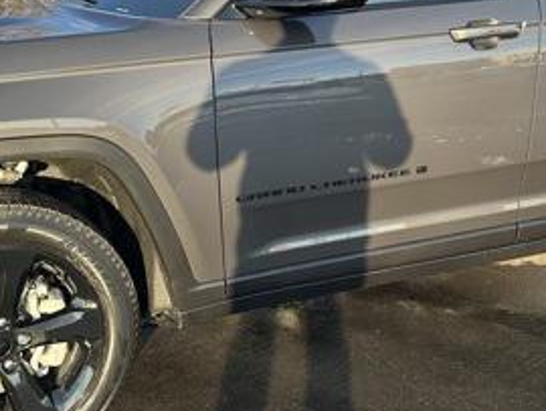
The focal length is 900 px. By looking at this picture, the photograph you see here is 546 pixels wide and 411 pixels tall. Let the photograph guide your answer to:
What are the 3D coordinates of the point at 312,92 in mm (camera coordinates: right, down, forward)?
(125, -362, 2843)

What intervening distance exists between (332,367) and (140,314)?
0.84 m

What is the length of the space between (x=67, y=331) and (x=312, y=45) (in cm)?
117

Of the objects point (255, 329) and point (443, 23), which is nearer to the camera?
point (443, 23)

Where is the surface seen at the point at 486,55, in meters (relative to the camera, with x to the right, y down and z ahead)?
(0.75, -0.53, 3.13)

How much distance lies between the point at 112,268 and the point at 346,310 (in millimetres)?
1477

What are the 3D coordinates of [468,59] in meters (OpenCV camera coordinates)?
(0.68, -0.51, 3.10)

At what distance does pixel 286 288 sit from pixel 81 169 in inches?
31.5

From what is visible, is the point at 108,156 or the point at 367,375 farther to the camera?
the point at 367,375

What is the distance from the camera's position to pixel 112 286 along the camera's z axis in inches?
109

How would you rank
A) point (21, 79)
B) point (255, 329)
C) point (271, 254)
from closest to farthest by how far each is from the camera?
point (21, 79)
point (271, 254)
point (255, 329)

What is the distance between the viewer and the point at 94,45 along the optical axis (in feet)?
8.67

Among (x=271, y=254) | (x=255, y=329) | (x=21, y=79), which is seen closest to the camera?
(x=21, y=79)

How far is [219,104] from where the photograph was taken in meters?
2.73

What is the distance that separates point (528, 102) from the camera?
3.25m

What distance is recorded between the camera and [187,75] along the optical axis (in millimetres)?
2692

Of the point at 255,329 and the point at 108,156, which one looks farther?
the point at 255,329

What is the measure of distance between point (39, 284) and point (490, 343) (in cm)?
187

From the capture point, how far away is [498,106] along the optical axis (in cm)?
319

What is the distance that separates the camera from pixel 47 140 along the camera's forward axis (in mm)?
2564

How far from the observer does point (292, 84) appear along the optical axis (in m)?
2.81

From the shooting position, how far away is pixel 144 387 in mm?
3304

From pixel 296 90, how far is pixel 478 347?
1.46m
